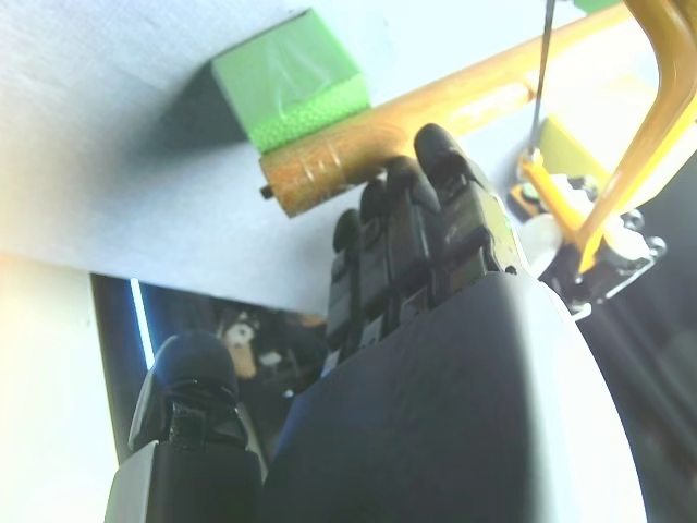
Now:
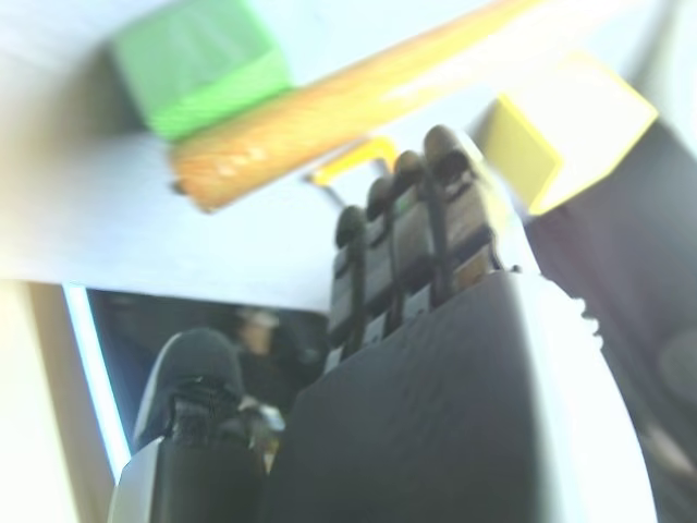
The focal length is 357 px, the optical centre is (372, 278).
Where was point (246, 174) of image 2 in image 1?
[327, 182]
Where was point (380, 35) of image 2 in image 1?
[442, 59]
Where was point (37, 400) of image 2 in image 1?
[94, 390]
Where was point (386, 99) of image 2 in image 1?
[455, 117]
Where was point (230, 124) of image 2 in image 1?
[316, 138]
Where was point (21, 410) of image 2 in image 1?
[80, 398]
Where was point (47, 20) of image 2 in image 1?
[162, 44]
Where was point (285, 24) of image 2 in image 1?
[359, 50]
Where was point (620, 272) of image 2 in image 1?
[667, 298]
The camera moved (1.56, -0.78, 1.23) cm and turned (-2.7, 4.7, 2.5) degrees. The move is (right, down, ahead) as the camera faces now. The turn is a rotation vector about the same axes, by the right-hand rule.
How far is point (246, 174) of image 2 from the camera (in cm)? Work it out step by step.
Same point in image 1: (327, 182)
Lens distortion: small
Without the rotation = (327, 182) rotated by (2.7, -4.7, -2.5) degrees = (291, 165)
Parallax in x = 291 - 246 = 45 px
Pixels from centre = 291 - 372 = -81 px
Depth = (focal length * move right - pixels from centre * move ahead) / parallax = (357 * 1.56 - (-81) * 1.23) / 45 = (556.92 - (-99.63)) / 45 = 656.55 / 45 = 14.6 cm
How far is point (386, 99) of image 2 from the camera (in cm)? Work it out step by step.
Same point in image 1: (455, 117)
Lens distortion: small
Without the rotation = (455, 117) rotated by (2.7, -4.7, -2.5) degrees = (419, 96)
Parallax in x = 419 - 386 = 33 px
Pixels from centre = 419 - 372 = 47 px
Depth = (focal length * move right - pixels from centre * move ahead) / parallax = (357 * 1.56 - 47 * 1.23) / 33 = (556.92 - 57.81) / 33 = 499.11 / 33 = 15.1 cm
